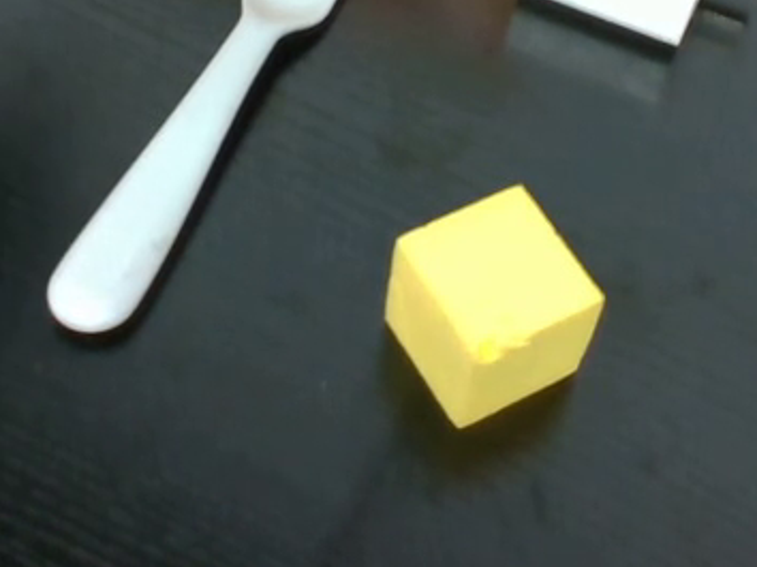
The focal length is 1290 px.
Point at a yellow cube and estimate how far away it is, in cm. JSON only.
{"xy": [490, 304], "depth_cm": 28.6}
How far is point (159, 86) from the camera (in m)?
0.364
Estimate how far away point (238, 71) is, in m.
0.360
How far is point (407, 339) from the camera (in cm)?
31.1
